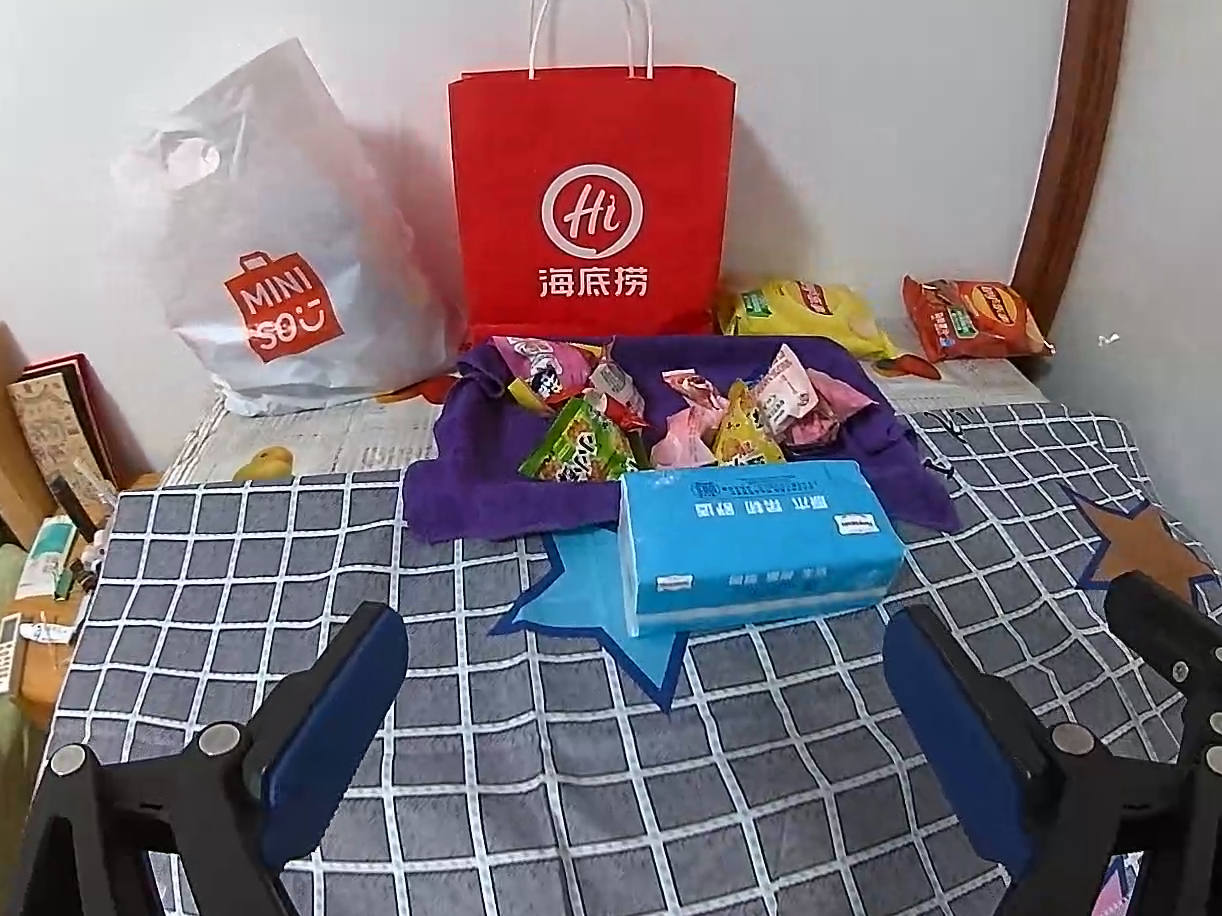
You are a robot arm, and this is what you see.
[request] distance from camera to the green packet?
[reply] Roughly 40.7 cm
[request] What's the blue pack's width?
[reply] Roughly 9.3 cm
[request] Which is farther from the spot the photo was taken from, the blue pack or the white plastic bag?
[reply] The white plastic bag
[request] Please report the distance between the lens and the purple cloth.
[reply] Roughly 37.9 cm
